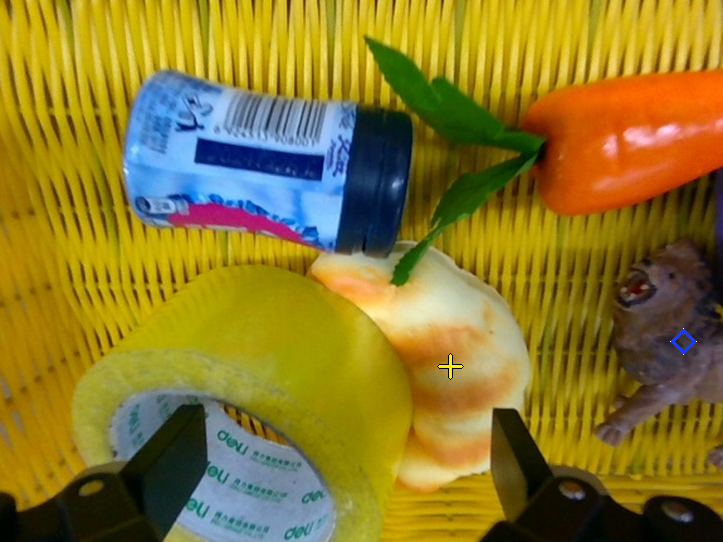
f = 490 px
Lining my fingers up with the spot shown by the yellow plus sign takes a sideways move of 0.03 m to the right.
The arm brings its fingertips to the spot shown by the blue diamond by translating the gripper 0.12 m to the right, 0.02 m up and 0.01 m forward.
